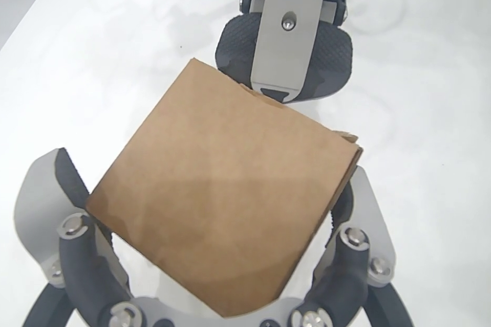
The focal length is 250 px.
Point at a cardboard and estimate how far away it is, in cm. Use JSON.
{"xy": [222, 188], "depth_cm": 9.3}
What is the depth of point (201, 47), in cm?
22.0
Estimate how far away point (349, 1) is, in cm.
22.1
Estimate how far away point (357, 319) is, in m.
0.144
